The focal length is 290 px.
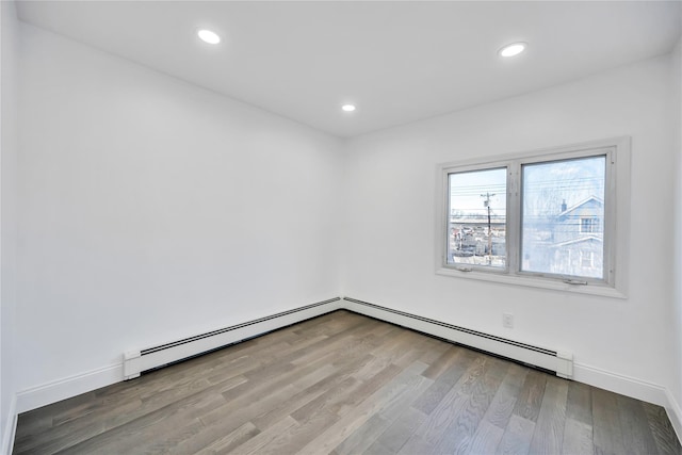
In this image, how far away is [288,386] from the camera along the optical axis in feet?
7.52

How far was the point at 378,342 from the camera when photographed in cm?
314

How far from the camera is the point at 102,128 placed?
2215 millimetres

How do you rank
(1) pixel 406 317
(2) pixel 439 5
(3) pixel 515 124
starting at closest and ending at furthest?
(2) pixel 439 5 < (3) pixel 515 124 < (1) pixel 406 317

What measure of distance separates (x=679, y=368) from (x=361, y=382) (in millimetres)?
2144

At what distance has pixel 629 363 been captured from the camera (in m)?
2.22

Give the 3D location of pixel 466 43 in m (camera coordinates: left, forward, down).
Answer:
(-0.88, 2.02, -1.30)

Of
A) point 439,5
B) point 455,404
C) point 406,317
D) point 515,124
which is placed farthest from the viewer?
point 406,317

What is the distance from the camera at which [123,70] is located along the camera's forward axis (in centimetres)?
230

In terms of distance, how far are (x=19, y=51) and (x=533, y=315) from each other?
14.5 feet

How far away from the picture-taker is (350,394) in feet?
7.20

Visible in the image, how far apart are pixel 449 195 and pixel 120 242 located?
3.21m

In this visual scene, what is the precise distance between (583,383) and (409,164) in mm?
2661

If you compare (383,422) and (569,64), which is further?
(569,64)

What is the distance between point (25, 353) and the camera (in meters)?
1.92

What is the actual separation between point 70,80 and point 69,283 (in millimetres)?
1472

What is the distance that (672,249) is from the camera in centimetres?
204

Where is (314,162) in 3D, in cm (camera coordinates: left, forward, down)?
(35, 390, -88)

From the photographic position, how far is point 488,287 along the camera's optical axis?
2947 mm

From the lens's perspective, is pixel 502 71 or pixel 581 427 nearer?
pixel 581 427

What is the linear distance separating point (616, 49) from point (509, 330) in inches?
95.1

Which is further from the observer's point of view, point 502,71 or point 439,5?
point 502,71

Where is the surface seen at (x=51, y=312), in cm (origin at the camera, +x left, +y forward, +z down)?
(203, 202, 60)
